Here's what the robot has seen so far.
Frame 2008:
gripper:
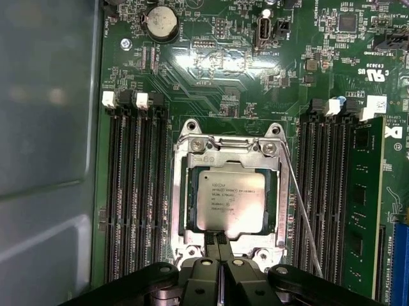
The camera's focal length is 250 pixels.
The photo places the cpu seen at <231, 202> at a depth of 6.4 inches.
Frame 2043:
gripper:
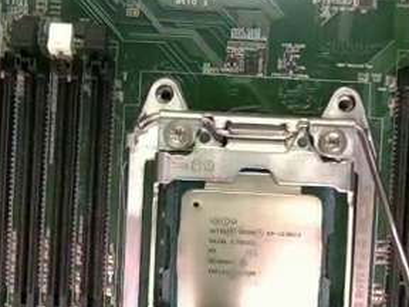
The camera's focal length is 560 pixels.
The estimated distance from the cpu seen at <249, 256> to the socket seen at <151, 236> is 1.2 inches.
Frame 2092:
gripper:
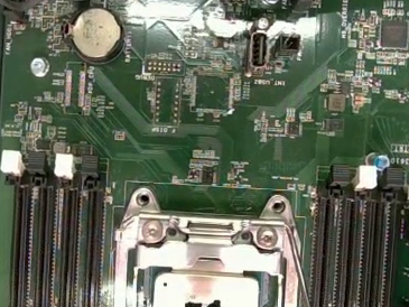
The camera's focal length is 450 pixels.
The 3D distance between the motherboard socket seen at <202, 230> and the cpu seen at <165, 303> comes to 1.3 inches.
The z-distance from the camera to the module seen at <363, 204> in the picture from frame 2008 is 5.8 inches.
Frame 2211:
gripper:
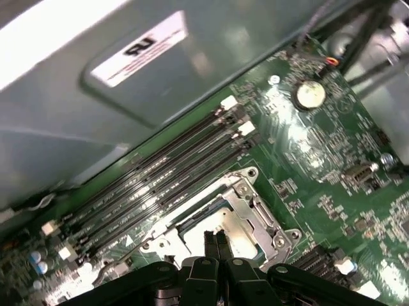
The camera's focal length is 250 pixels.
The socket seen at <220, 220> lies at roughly 7.1 inches from the camera.
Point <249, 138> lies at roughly 6.7 inches from the camera.
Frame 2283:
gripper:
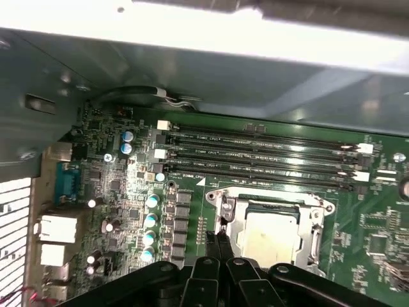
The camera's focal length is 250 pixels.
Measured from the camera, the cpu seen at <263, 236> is 7.7 inches away.
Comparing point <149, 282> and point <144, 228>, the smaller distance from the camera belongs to point <149, 282>.
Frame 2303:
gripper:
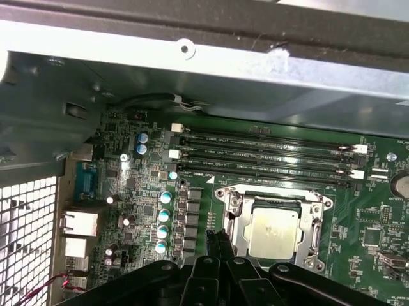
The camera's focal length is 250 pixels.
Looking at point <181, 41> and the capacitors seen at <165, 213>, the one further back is the capacitors seen at <165, 213>.
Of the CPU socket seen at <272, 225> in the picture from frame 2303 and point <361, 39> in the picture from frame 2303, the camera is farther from the CPU socket seen at <272, 225> in the picture from frame 2303.
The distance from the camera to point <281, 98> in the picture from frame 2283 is 5.2 inches.
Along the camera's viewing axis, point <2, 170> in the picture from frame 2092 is 6.6 inches out.
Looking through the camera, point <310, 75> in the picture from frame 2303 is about 2.5 inches away.
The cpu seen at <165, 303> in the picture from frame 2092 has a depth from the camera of 6.9 inches.
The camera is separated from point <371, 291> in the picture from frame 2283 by 8.2 inches.
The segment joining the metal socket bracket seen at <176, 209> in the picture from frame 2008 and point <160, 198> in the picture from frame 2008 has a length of 0.5 inches.
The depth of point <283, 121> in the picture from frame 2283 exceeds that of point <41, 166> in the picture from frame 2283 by 1.2 inches.
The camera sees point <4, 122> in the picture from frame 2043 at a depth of 6.7 inches.
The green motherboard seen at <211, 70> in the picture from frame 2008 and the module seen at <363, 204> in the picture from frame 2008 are 5.0 inches apart.
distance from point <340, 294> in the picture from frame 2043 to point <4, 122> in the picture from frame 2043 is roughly 4.6 inches
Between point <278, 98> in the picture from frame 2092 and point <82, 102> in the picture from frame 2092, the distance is 3.2 inches.
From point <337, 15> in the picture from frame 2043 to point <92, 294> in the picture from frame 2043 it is 4.6 inches.
